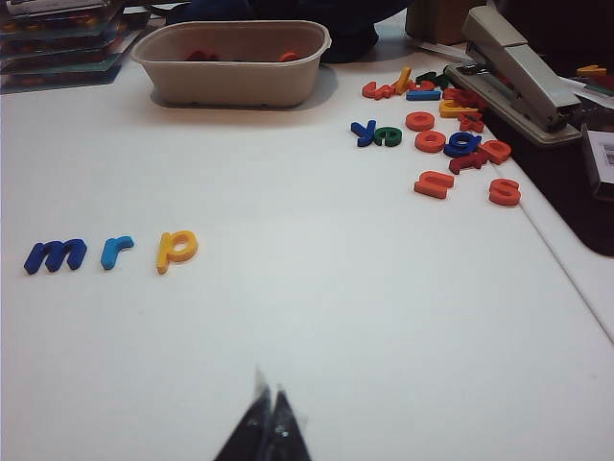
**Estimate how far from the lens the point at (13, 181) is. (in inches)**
13.9 inches

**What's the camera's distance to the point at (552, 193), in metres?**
0.303 metres

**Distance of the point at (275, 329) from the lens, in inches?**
9.2 inches

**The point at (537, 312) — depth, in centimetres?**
23.3 centimetres

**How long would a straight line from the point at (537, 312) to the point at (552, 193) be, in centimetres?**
10.8 centimetres

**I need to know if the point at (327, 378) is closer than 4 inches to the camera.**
nope

